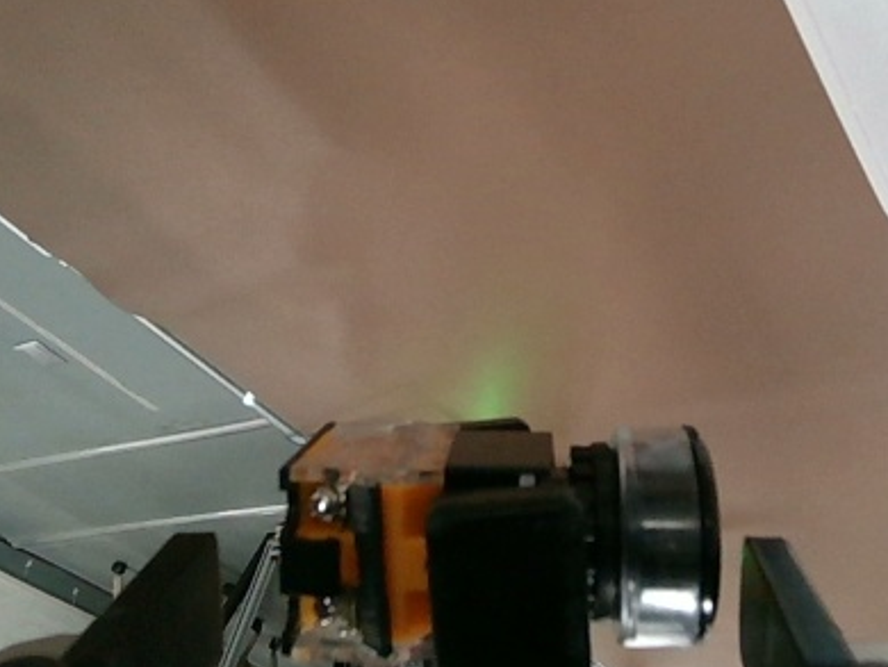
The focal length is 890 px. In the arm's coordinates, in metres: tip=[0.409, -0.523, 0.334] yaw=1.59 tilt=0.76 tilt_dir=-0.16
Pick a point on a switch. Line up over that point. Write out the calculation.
Switch: at (381, 538)
Where the gripper would land: (490, 534)
Offset right in the image ≈ -0.024 m
Offset up in the image ≈ -0.013 m
Image right, in the arm's axes = (cos(yaw), sin(yaw)) = (cos(1.59), sin(1.59)) = (-0.019, 1.000)
Image up, in the arm's axes = (-sin(yaw), cos(yaw)) = (-1.000, -0.019)
Move = offset right × image right + offset up × image up = -0.024 × (-0.019, 1.000) + (-0.013) × (-1.000, -0.019) = (0.013, -0.024) m
Target = tip + move = (0.409, -0.523) + (0.013, -0.024) = (0.422, -0.547) m
Length of the move = √(0.013² + (-0.024)²) = 0.027 m
Already lined up (within 0.02 m)? 0.027 ≥ 0.02, so no
